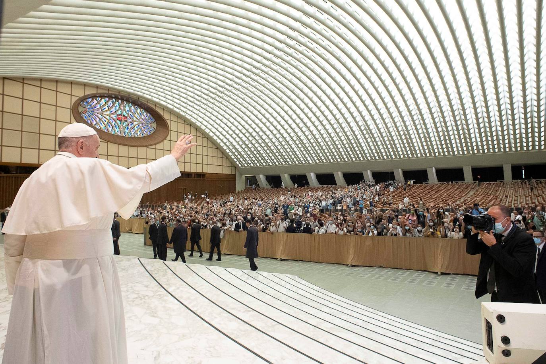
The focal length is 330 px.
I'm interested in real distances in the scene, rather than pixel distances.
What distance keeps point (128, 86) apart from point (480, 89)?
28.6 metres

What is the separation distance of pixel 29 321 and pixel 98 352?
38 cm

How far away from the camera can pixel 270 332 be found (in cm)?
380

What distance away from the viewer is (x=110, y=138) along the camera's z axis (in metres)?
31.4

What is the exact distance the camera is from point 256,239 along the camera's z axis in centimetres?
1008

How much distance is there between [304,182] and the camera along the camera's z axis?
4638cm

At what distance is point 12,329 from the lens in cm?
171

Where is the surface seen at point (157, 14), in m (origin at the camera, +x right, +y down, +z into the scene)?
(-5.85, -8.53, 16.84)

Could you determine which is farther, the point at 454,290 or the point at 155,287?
the point at 454,290

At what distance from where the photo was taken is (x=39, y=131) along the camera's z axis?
87.7 feet

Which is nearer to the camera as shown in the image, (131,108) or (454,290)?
(454,290)

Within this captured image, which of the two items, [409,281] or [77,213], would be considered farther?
[409,281]

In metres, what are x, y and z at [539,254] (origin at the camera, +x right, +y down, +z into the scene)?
(3.46, 0.94, 4.29)

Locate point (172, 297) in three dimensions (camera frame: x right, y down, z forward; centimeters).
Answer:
(-139, 159, 459)

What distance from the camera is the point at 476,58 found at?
18.4 meters

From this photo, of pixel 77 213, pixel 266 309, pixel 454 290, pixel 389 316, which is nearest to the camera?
pixel 77 213

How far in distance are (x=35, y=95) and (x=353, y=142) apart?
2834 centimetres

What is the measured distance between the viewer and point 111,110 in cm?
3172

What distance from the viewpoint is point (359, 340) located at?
400 cm

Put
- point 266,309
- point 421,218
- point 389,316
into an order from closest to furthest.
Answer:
point 266,309 < point 389,316 < point 421,218

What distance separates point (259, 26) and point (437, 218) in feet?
47.0

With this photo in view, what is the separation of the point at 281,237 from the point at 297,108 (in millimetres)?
20704

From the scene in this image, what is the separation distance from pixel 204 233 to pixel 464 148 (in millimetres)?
28038
